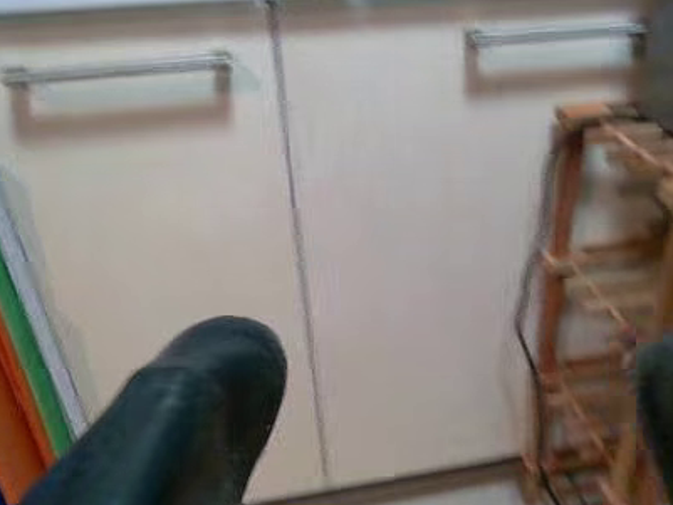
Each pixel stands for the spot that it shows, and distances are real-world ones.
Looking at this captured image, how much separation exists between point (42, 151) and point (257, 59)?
221 mm

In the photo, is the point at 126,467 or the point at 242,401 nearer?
the point at 126,467

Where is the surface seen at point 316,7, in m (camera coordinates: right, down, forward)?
(-0.017, -0.225, 0.647)

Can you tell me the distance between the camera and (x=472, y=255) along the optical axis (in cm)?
78.2

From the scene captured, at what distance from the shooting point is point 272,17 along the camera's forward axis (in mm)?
647

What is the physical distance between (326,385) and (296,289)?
14.2 centimetres

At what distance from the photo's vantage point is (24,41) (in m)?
0.632

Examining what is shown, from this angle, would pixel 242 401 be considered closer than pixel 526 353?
Yes

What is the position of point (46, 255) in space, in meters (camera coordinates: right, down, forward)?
(-0.294, 0.005, 0.723)

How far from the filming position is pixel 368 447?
2.939 feet

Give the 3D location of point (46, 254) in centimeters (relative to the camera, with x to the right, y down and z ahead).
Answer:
(-29.3, 0.3, 72.2)

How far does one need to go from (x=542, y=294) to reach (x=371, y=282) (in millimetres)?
210

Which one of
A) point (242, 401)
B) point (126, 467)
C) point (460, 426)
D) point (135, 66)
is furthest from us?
point (460, 426)

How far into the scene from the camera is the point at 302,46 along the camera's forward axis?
661mm

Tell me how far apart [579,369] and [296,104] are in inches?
18.23

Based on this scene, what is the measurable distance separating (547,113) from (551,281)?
0.198 meters

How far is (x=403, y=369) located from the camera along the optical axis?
847mm

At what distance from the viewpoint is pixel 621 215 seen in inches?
30.52

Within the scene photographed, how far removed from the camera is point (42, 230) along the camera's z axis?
0.710 m

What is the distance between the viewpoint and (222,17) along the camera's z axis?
642 millimetres

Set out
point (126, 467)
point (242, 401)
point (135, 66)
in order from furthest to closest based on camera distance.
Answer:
point (135, 66), point (242, 401), point (126, 467)

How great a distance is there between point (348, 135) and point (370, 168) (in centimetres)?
4.3
